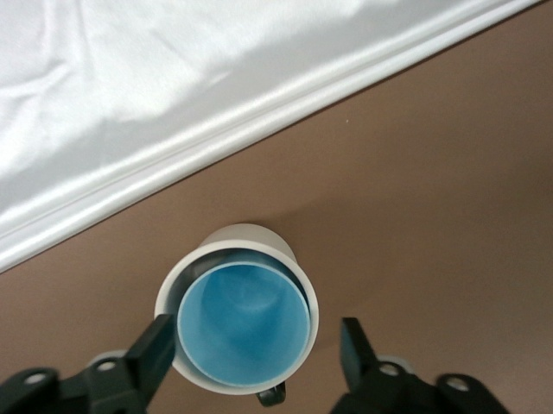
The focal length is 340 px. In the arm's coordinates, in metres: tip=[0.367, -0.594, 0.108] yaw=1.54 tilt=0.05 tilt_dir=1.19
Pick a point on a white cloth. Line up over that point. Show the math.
White cloth: pixel (127, 94)
Spot straight below the gripper: (260, 275)
Gap right in the picture ~ -0.095 m
Gap up in the picture ~ 0.141 m
Picture right, in the arm's axes = (cos(yaw), sin(yaw)) = (cos(1.54), sin(1.54)) = (0.031, 1.000)
Picture up, in the arm's axes = (-sin(yaw), cos(yaw)) = (-1.000, 0.031)
Move = gap right * picture right + gap up * picture up = -0.095 * (0.031, 1.000) + 0.141 * (-1.000, 0.031) = (-0.144, -0.091) m
New position = tip + move = (0.367, -0.594) + (-0.144, -0.091) = (0.223, -0.685) m
Distance to move = sqrt((-0.144)**2 + (-0.091)**2) = 0.170 m
Lined up to begin with (within 0.02 m)? 0.170 >= 0.02, so no
